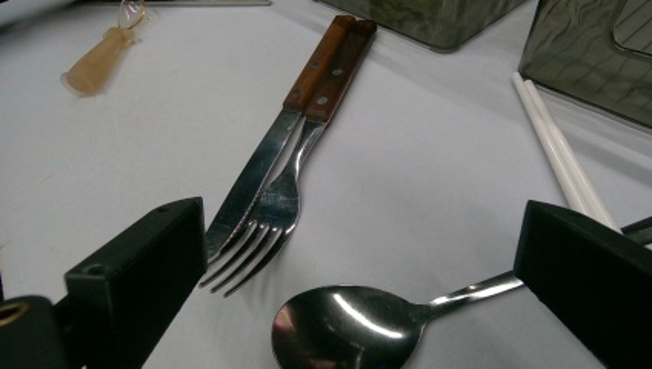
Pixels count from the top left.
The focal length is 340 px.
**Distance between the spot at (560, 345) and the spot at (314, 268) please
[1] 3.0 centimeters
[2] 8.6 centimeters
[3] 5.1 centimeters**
2

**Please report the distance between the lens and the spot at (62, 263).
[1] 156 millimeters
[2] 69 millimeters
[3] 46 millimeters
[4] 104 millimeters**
1

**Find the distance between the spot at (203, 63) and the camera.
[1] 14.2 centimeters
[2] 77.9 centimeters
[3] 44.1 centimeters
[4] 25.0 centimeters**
4

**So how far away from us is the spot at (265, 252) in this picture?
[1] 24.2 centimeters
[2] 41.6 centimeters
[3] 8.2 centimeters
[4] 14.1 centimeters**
4

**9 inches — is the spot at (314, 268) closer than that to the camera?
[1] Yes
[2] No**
1

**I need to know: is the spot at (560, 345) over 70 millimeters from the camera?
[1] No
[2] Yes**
2

